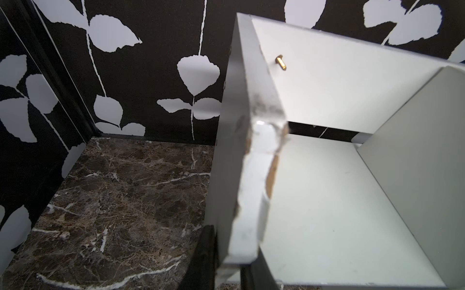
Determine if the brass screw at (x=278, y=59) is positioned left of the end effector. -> No.
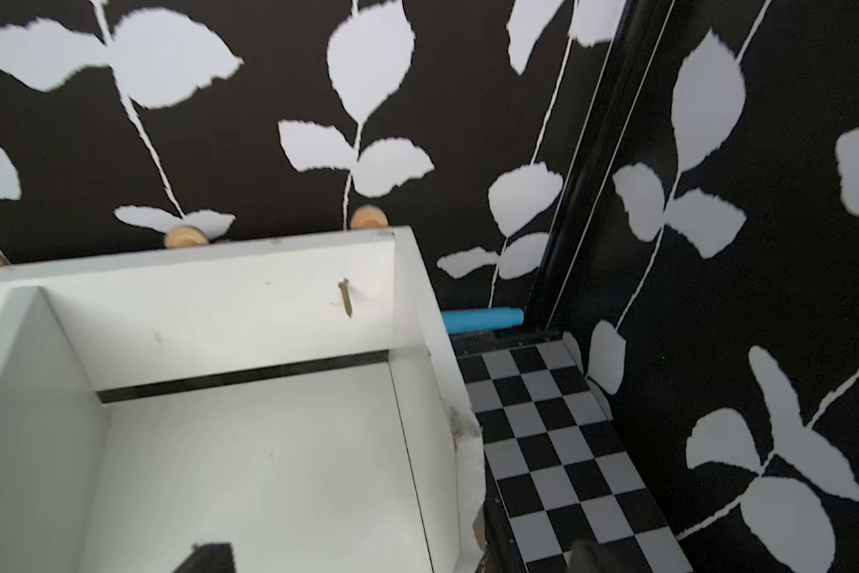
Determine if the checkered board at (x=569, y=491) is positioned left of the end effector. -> No.
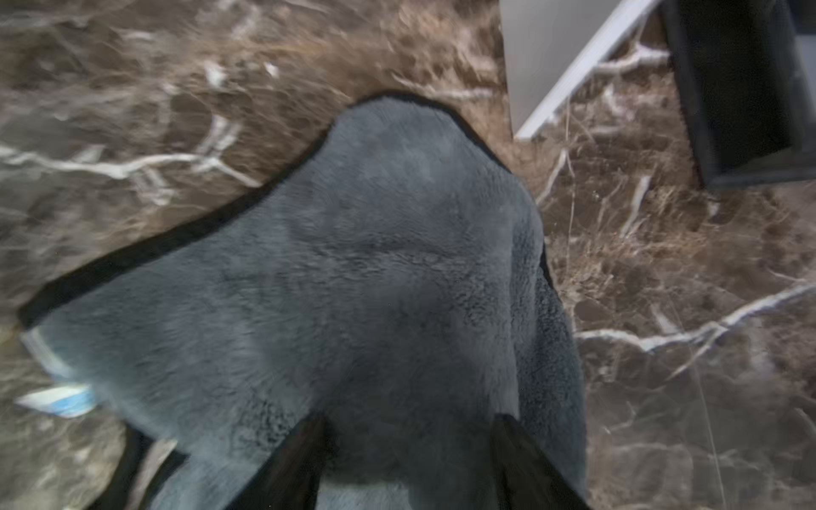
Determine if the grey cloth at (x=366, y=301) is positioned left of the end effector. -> Yes.
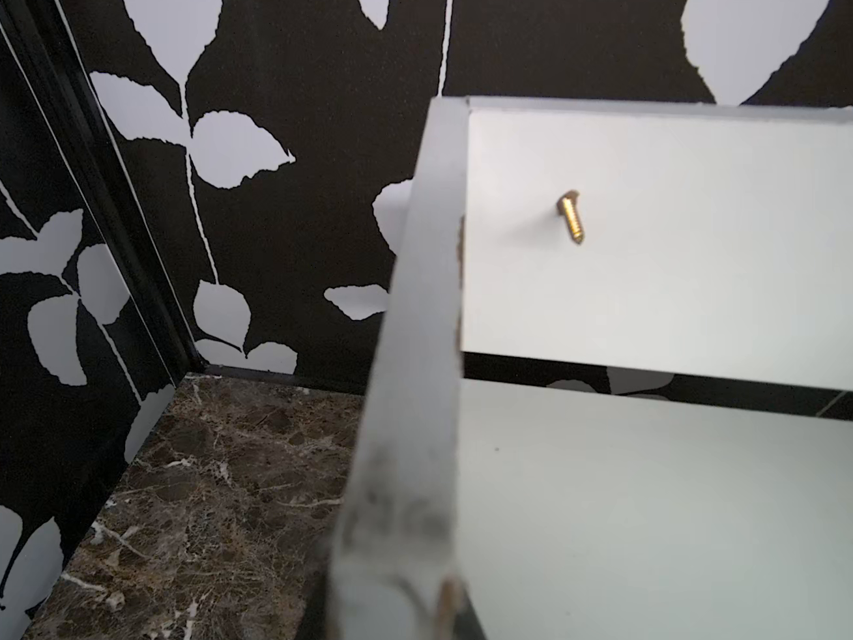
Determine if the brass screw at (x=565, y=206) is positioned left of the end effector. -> No.
